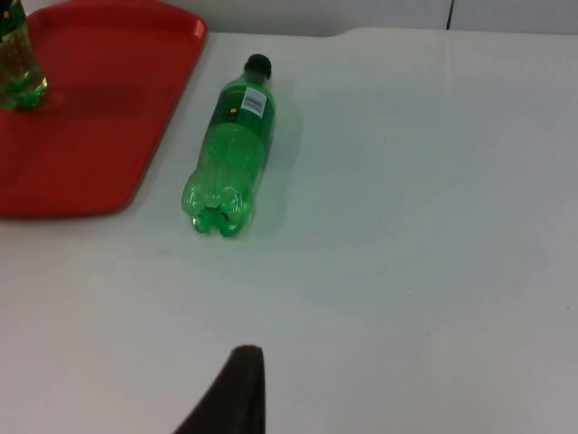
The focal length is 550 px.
Can you estimate how wide the bottle at pixel 218,194 actually is? I need it in inches. Format: JSON
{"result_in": 2.4}

Distance of the bottle at pixel 218,194 relative to the black cap at pixel 257,63? I need it in inches. Format: JSON
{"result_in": 8.4}

